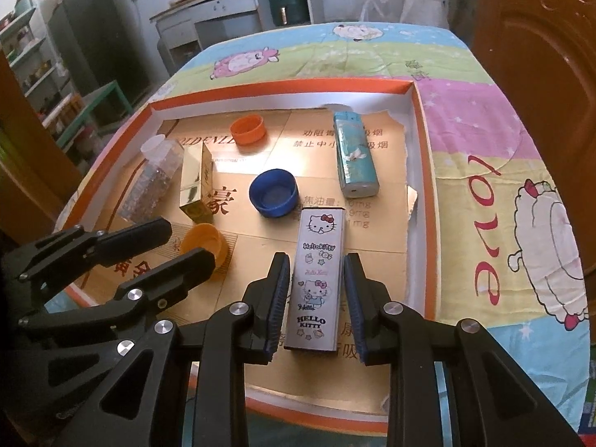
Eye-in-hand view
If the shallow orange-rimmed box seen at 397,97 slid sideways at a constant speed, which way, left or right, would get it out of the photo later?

left

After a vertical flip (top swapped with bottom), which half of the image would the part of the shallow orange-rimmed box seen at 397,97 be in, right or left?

right

